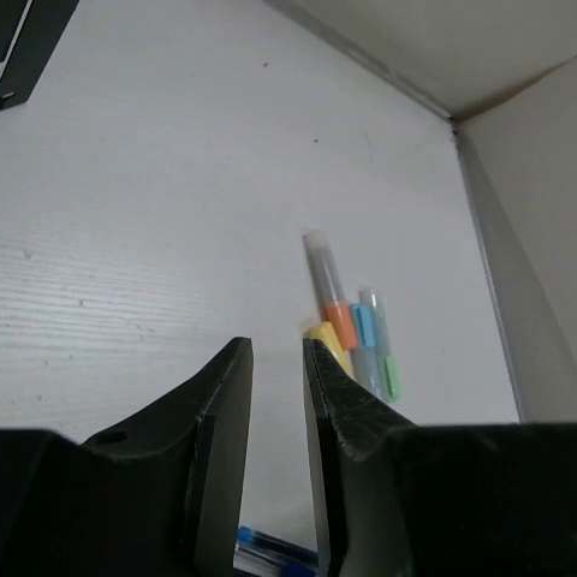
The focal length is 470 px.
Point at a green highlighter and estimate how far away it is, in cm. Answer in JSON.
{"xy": [372, 299], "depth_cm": 48.8}
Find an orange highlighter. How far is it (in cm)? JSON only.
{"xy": [316, 243], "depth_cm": 45.4}
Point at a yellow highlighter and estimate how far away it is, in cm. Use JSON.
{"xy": [327, 327], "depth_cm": 41.8}
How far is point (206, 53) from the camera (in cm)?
43.1
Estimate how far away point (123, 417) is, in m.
0.292
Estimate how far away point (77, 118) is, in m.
0.324
